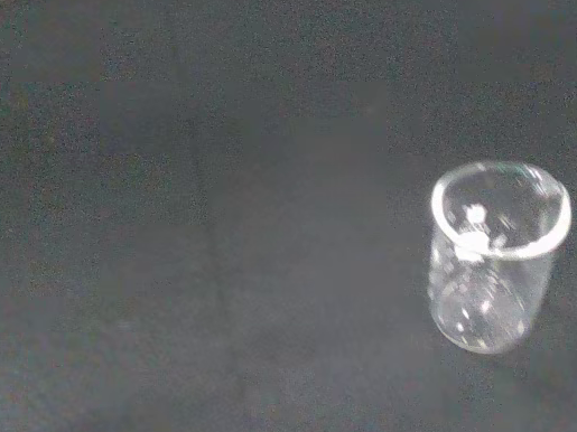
Operator: how far the point at [184, 431] from the point at [534, 292]
Give it in cm.
Robot: 16.8 centimeters.
Operator: In this image, which is closer: the point at [534, 292] or the point at [241, 168]?
Robot: The point at [534, 292].
Operator: What distance is the point at [356, 142] from the camera at (cm)?
Robot: 43.4 centimeters.
Operator: Estimate how far from the lens the point at [96, 9] is. Give it in cm.
Robot: 57.6 centimeters.
Operator: The point at [373, 131] or the point at [184, 431]: which one is nearer the camera?
Robot: The point at [184, 431].
Operator: How far back from the lens is the point at [213, 375] (cm)?
Robot: 33.0 centimeters.
Operator: Distance, the point at [356, 142] to the point at [96, 9] (cm)?
Robot: 27.6 centimeters.
Operator: How far is the point at [213, 375] from the point at [241, 168] (cm)?
Robot: 14.5 centimeters.
